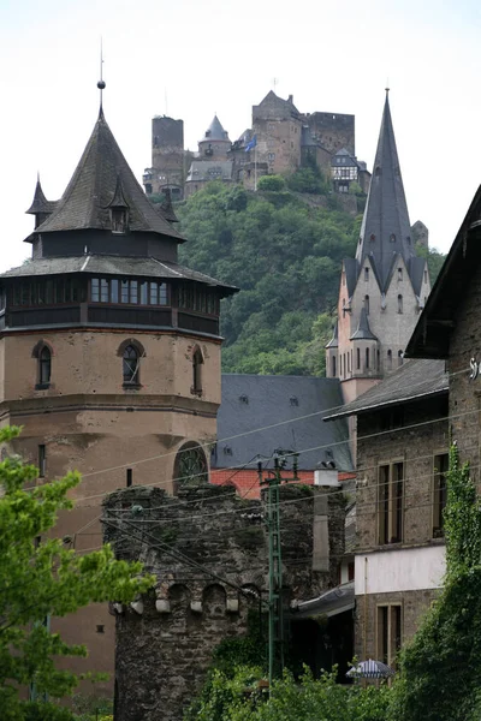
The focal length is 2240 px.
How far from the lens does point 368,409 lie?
4609 cm

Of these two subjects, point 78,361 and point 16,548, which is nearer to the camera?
point 16,548

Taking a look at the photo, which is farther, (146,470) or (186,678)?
(146,470)

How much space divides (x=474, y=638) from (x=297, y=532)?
47.7ft

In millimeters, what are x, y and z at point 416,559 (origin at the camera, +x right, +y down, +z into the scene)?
(3501, 3955, 44500)

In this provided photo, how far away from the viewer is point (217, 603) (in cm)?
5356

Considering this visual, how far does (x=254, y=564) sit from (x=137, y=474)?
21698 millimetres

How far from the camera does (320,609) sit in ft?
168

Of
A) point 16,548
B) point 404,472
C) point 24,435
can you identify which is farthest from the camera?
point 24,435

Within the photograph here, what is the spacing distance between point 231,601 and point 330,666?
3076 millimetres

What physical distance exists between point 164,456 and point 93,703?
34.1 ft

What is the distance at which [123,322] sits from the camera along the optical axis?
247 feet

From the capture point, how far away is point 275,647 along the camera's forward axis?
167 feet

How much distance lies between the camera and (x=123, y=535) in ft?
180

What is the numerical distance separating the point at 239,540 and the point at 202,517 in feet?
3.58

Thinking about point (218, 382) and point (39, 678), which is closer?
point (39, 678)

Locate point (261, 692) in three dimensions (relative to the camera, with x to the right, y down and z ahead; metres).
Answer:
(0.45, 7.09, 47.75)

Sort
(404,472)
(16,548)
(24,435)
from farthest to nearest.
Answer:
(24,435)
(404,472)
(16,548)

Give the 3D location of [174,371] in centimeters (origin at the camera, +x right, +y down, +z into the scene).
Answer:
(-223, 39, 7612)

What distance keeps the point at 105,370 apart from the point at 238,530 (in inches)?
879

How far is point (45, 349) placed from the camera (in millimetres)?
75125

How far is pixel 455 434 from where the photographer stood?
41.0 meters

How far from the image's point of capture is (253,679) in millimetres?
49406
